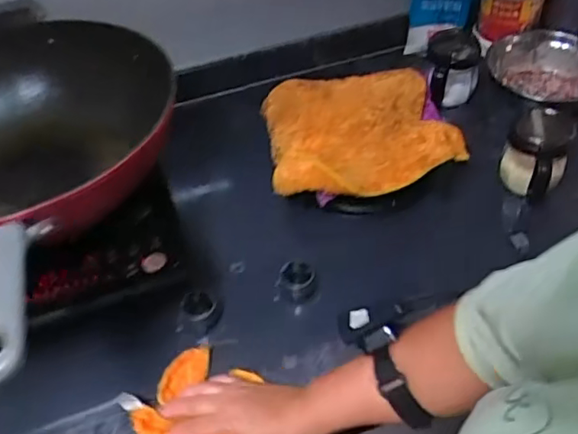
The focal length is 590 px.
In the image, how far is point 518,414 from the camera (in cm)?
31.4

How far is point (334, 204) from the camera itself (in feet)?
2.45

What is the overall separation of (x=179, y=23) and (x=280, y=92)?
161mm

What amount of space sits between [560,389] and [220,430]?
1.149 ft

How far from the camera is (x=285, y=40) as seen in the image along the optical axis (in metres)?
0.90

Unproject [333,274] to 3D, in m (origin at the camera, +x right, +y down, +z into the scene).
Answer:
(0.071, 0.092, 0.937)

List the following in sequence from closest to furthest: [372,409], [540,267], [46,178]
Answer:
[540,267]
[372,409]
[46,178]

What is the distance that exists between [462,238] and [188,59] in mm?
504

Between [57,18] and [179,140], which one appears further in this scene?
[179,140]

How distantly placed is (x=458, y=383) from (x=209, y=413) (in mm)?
236

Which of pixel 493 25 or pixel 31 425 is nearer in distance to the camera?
pixel 31 425

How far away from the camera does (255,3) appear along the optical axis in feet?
2.48

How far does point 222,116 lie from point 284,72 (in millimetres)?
131

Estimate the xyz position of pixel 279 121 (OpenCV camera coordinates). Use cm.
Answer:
(-1.3, -13.0, 79.7)

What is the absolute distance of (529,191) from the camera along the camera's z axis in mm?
730

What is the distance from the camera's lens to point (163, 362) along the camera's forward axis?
0.72 metres

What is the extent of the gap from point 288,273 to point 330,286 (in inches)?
11.06

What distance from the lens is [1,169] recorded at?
647 millimetres

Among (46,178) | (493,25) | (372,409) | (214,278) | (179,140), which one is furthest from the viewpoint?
(179,140)

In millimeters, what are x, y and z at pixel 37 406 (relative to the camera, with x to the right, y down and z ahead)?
(-290, 218, 678)

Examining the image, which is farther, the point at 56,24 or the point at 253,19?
the point at 253,19

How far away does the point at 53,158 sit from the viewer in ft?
2.26

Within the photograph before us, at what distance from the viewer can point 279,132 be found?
791 mm
